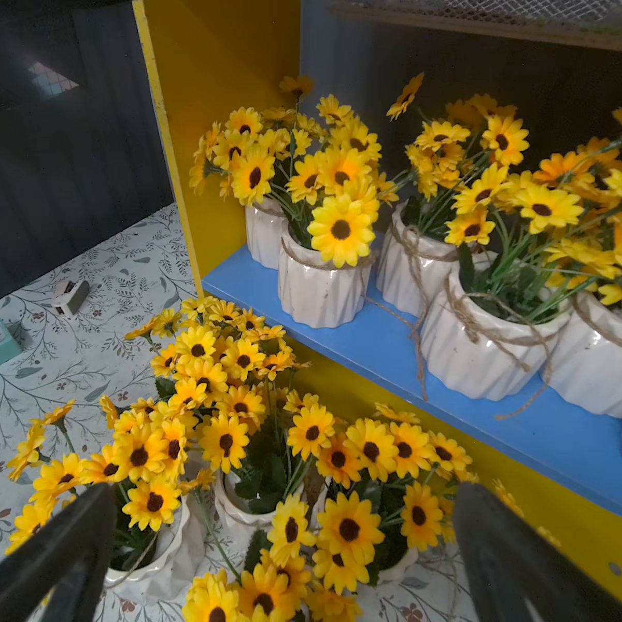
Input: Give the along-axis distance from the fingertip plane to the sunflower pot at (x=470, y=364).
Output: 16.1 centimetres.
Input: Would lining up on the sunflower pot at (x=470, y=364) mean heading right? Write 1 for yes and 0 for no.
Output: 1
Input: Left of the end effector or right of it, where's the white pot at (x=608, y=379)?
Output: Right.
